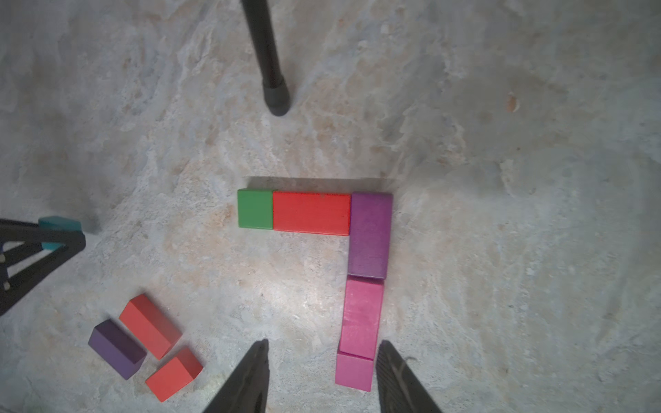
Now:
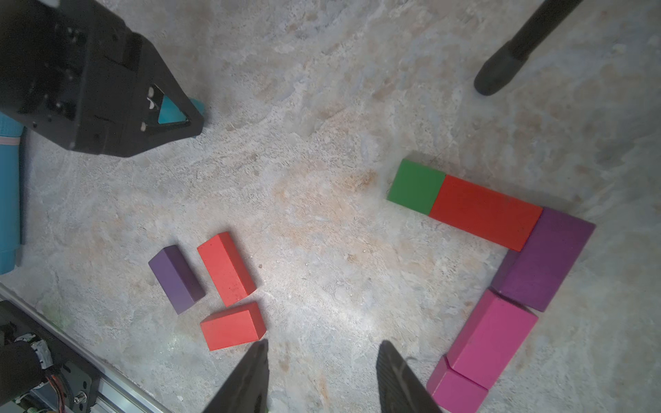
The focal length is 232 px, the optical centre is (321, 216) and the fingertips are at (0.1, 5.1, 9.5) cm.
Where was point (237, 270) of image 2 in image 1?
[157, 325]
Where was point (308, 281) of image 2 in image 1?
[218, 314]
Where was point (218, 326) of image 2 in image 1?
[160, 379]
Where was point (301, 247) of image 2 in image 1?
[202, 287]
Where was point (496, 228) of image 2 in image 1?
[324, 222]
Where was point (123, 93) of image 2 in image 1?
out of view
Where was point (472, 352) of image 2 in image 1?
[350, 331]
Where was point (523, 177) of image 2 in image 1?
[338, 170]
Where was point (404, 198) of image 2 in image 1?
[251, 221]
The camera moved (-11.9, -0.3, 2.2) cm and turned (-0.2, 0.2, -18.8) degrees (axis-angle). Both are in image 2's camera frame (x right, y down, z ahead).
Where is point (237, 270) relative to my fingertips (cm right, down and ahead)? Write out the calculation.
In image 1: (157, 325)
Lens distortion: small
Corrected for the turn = (157, 325) rotated by (0.2, -0.2, 18.8) degrees = (130, 265)
Disparity in x = 130 - 237 = -107 px
Pixels from centre = 130 - 321 = -191 px
Depth = (focal length * move right - pixels from centre * move ahead) / disparity = (232 * (-11.9) - (-191) * 2.2) / (-107) = (-2760.8 - (-420.2)) / (-107) = -2340.6 / (-107) = 21.9 cm
Right of the camera: about -7.9 cm
Down from the camera: about 4.8 cm
From the fingertips = (right, down, depth) - fingertips = (-7.9, 4.8, 21.9) - (0.1, 5.1, 9.5) = (-8.0, -0.3, 12.4) cm
Would the fingertips close on that exact spot? no
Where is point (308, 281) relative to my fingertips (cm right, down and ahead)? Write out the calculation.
In image 1: (218, 314)
Lens distortion: small
Corrected for the turn = (218, 314) rotated by (0.2, -0.2, 18.8) degrees = (191, 275)
Disparity in x = 191 - 308 = -117 px
Pixels from centre = 191 - 321 = -130 px
Depth = (focal length * move right - pixels from centre * move ahead) / disparity = (232 * (-11.9) - (-130) * 2.2) / (-117) = (-2760.8 - (-286)) / (-117) = -2474.8 / (-117) = 21.2 cm
Right of the camera: about -1.2 cm
Down from the camera: about 5.6 cm
From the fingertips = (right, down, depth) - fingertips = (-1.2, 5.6, 21.2) - (0.1, 5.1, 9.5) = (-1.3, 0.5, 11.7) cm
Would the fingertips close on that exact spot? no
